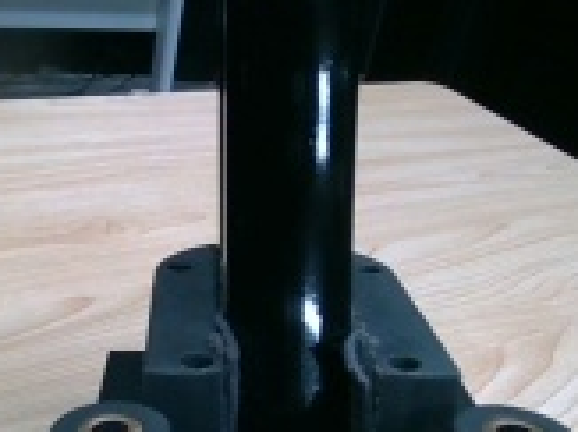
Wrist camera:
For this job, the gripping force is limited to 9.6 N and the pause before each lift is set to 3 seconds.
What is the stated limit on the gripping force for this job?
9.6 N
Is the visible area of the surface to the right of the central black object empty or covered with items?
The visible area of the surface to the right of the central black object is empty.
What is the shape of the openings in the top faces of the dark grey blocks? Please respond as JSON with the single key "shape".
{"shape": "round"}
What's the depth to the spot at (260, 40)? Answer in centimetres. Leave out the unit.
8.0
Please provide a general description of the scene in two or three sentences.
A glossy black object occupies the centre of the view, between dark grey blocks with holes in them. Behind it is a surface with a pale wood-grain finish. The background is mostly dark, with part of a light grey frame visible at the upper left.
